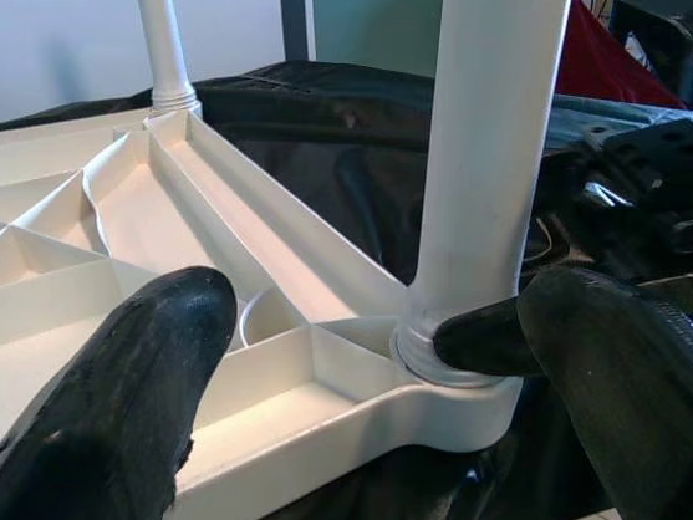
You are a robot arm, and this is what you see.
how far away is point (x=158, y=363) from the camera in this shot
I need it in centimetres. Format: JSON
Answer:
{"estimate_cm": 7.0}
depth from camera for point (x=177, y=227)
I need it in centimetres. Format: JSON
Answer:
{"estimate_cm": 33.5}
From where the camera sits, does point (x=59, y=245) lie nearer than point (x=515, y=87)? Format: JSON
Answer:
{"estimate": false}
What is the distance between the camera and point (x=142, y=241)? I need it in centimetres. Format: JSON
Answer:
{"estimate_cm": 31.7}
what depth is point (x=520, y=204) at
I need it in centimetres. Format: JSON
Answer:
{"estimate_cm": 16.4}
